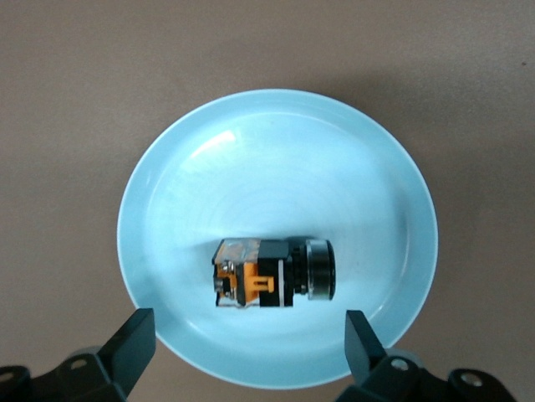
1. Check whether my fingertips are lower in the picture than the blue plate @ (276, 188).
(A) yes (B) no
A
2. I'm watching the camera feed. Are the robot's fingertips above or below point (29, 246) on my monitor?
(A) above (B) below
B
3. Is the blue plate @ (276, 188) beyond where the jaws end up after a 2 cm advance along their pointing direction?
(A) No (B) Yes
B
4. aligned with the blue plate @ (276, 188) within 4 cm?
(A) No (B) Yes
A
